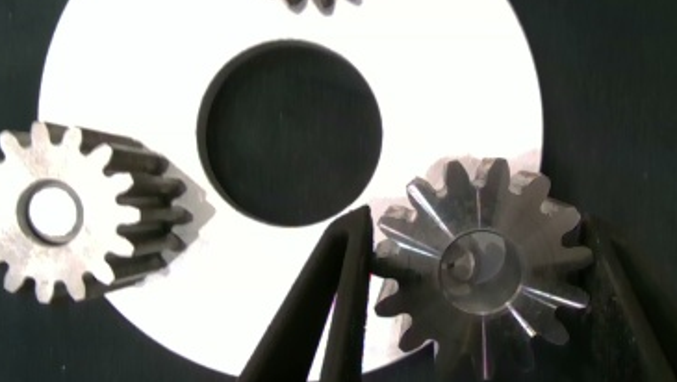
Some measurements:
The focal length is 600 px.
**need distance the white disc located at (127, 26) to the larger gear located at (485, 264)
Tell me briefly.**
124 millimetres or so.

**Looking at this photo, is the surface at (88, 238) farther from the camera than the larger gear located at (485, 264)? (Y/N)**
Y

**Need depth of the surface at (191, 175) from the camera. Tell me briefly.**
About 175 millimetres from the camera.

**which of the surface at (475, 282) and the surface at (145, 102) does the camera see from farther away
Answer in a sentence.**
The surface at (145, 102) is the farther one.

**i need the depth for the surface at (449, 167)
Tell me briefly.**
Approximately 112 millimetres.

